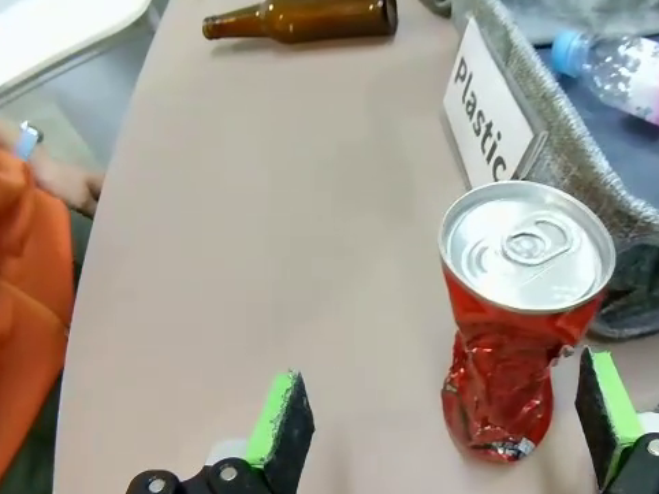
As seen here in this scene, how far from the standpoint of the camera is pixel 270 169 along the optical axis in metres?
0.359

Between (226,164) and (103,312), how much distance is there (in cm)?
14.5

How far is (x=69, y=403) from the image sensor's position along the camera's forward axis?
290 mm

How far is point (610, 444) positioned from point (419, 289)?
18.1 cm

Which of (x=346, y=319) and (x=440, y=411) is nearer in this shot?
(x=440, y=411)

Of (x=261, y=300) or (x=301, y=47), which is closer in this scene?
(x=261, y=300)

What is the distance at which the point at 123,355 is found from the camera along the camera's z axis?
0.299 metres

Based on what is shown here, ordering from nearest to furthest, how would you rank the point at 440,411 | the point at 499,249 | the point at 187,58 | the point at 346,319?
the point at 499,249 → the point at 440,411 → the point at 346,319 → the point at 187,58

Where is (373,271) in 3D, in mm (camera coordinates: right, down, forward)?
(26, 14, 286)

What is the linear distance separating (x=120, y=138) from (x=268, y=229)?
8.73 inches

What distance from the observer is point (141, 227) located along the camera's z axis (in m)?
0.362

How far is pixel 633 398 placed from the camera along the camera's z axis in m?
0.203

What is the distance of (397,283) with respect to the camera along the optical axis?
0.910ft

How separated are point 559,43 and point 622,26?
99 millimetres

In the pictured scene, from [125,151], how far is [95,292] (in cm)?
15.2

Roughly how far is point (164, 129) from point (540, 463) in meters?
0.396

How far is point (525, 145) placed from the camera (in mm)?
221

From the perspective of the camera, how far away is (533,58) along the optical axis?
205 millimetres

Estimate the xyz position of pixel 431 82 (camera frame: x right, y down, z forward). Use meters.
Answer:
(0.079, -0.129, 0.369)

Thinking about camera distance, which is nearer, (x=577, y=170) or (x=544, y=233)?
(x=544, y=233)

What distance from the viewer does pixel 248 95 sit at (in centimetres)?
42.3

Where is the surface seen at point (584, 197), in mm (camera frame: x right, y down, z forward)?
(101, -20, 178)

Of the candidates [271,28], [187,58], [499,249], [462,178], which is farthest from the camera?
[187,58]
